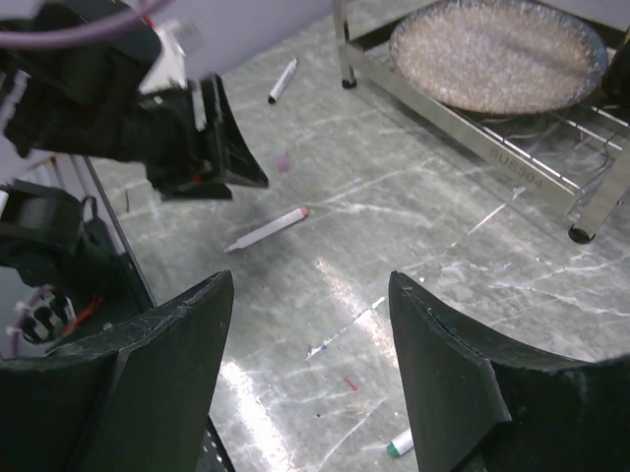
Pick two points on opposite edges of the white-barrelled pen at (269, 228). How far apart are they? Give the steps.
Actual size: about 11.5 cm
Edges: (225, 251), (307, 210)
Apparent size = sqrt((307 - 225)^2 + (251 - 210)^2) = 92 px
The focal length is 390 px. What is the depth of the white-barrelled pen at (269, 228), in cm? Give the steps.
Depth = focal length * actual size / apparent size = 390 * 11.5 / 92 = 48.8 cm
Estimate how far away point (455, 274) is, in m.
0.407
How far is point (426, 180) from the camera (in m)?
0.479
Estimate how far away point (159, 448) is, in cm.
8.6
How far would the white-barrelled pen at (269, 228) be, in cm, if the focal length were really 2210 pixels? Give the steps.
Depth = focal length * actual size / apparent size = 2210 * 11.5 / 92 = 276.2 cm
